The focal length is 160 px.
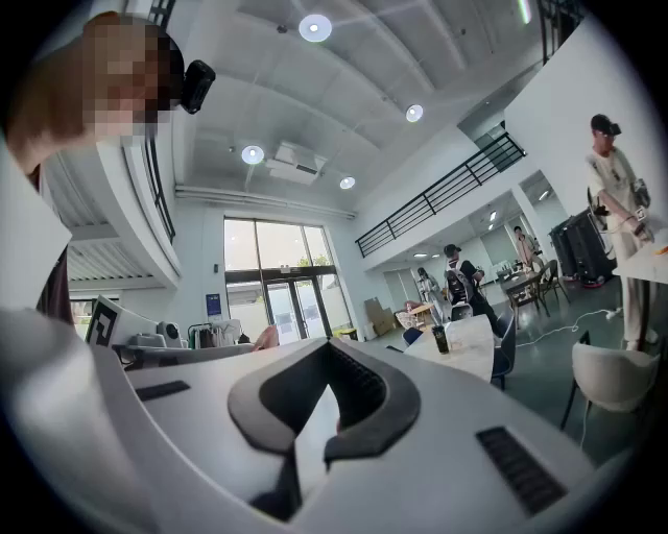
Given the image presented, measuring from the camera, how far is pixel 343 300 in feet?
17.025

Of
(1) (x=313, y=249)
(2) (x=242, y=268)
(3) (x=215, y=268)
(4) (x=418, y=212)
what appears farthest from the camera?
(1) (x=313, y=249)

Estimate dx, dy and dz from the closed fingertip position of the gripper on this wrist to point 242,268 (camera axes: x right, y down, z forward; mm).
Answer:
(-2257, 73, 3565)

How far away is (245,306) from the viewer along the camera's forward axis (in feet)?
11.279

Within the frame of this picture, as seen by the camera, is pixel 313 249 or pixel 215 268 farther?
pixel 313 249

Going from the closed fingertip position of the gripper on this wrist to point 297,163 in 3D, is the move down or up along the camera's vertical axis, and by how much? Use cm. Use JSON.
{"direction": "up", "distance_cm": 243.7}

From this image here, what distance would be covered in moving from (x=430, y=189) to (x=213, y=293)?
6070 millimetres

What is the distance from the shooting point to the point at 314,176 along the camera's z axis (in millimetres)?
4281

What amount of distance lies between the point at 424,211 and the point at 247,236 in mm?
5122

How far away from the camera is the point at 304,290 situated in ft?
14.792

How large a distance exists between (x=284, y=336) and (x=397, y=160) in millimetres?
6312

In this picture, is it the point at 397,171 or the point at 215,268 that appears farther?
the point at 397,171

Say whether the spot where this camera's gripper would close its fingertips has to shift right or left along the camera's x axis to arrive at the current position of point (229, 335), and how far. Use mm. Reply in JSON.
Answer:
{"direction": "left", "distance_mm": 1984}

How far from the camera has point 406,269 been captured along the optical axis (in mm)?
7681

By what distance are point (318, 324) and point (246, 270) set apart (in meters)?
2.464

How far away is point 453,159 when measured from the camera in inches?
126.49

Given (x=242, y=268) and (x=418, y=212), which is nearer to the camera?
(x=242, y=268)

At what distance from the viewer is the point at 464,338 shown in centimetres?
85.4

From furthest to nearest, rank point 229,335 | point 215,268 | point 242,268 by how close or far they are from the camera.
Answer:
point 242,268 → point 215,268 → point 229,335

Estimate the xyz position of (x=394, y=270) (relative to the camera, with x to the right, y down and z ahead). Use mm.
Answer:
(2837, 326, 6959)

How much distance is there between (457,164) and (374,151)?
2.698 m

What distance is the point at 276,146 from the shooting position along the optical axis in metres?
3.614

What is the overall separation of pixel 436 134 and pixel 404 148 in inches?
44.43

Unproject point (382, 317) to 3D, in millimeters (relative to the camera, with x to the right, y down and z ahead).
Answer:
(1749, 1885, 5188)

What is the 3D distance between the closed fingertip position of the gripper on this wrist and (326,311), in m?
4.750

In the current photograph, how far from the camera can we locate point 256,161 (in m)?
3.064

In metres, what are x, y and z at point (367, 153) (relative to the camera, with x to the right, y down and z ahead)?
(1.216, -3.752, 4.678)
